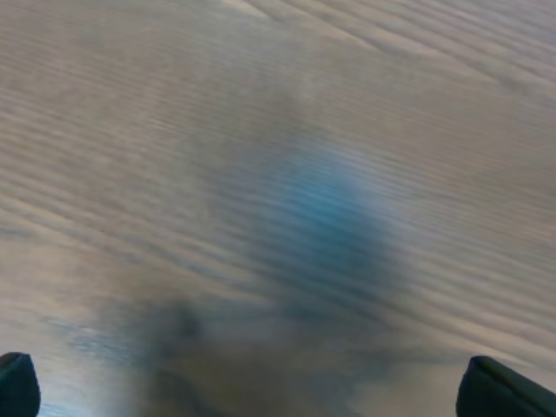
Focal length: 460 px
how much further is the spot at pixel (498, 108) than the spot at pixel (37, 393) from the cam
A) 20.8 cm
B) 36.8 cm
Answer: A) 20.8 cm
Is the spot at pixel (552, 185) more than 71 cm from where the picture was taken?
A) No
B) Yes
Answer: A) No
How far would I have to move to get from the spot at pixel (183, 328) to the spot at pixel (552, 44) in a straight line?
A) 13.8 cm
B) 32.0 cm
C) 21.0 cm
D) 9.1 cm
Answer: B) 32.0 cm
Which is closer: the spot at pixel (552, 44), the spot at pixel (183, 328)?
A) the spot at pixel (183, 328)
B) the spot at pixel (552, 44)
Answer: A) the spot at pixel (183, 328)
Straight-line distance, the spot at pixel (338, 150) to the spot at pixel (548, 413)?
A) 9.6 cm
B) 20.4 cm
Answer: B) 20.4 cm
